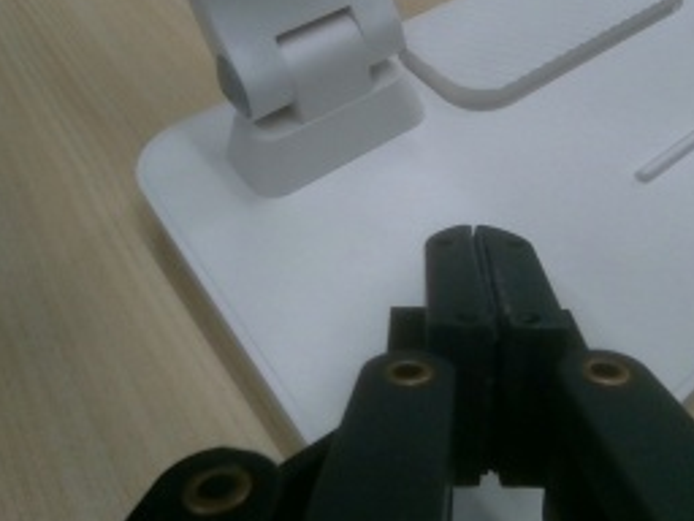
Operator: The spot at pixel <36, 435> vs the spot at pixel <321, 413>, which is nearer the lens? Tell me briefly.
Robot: The spot at pixel <321, 413>, it seems.
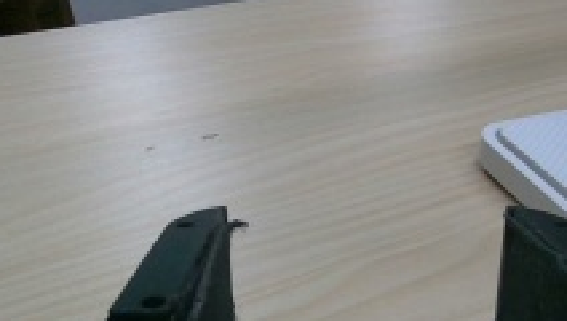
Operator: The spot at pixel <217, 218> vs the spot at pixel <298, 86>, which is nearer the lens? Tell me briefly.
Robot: The spot at pixel <217, 218>, it seems.
